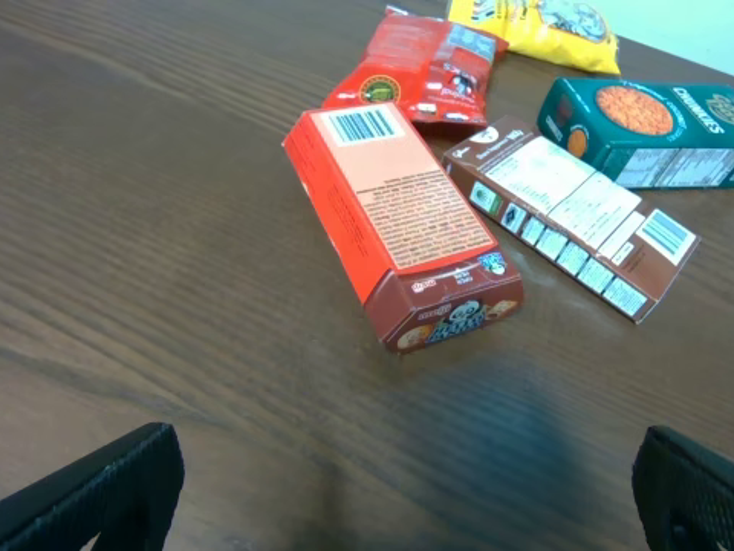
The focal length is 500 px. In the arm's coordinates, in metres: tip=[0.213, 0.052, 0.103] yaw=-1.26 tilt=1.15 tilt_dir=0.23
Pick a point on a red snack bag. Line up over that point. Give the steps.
Red snack bag: at (425, 63)
Where the gripper would land: below the image
Error right in the image ≈ 0.029 m
Error up in the image ≈ 0.310 m
Image right, in the arm's axes = (cos(yaw), sin(yaw)) = (cos(-1.26), sin(-1.26)) = (0.306, -0.952)
Image up, in the arm's axes = (-sin(yaw), cos(yaw)) = (0.952, 0.306)
Move = error right × image right + error up × image up = 0.029 × (0.306, -0.952) + 0.310 × (0.952, 0.306) = (0.304, 0.067) m
Target = tip + move = (0.213, 0.052) + (0.304, 0.067) = (0.517, 0.119) m
Distance to move = √(0.304² + 0.067²) = 0.311 m
Lined up before moving (within 0.02 m)? 0.311 ≥ 0.02, so no
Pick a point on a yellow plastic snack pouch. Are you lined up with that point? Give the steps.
Yellow plastic snack pouch: at (551, 29)
Where the gripper would land: below the image
Error right in the image ≈ 0.143 m
Error up in the image ≈ 0.409 m
Image right, in the arm's axes = (cos(yaw), sin(yaw)) = (cos(-1.26), sin(-1.26)) = (0.306, -0.952)
Image up, in the arm's axes = (-sin(yaw), cos(yaw)) = (0.952, 0.306)
Move = error right × image right + error up × image up = 0.143 × (0.306, -0.952) + 0.409 × (0.952, 0.306) = (0.433, -0.011) m
Target = tip + move = (0.213, 0.052) + (0.433, -0.011) = (0.646, 0.041) m
Distance to move = √(0.433² + (-0.011)²) = 0.433 m
Lined up (within 0.02 m)? 0.433 ≥ 0.02, so no
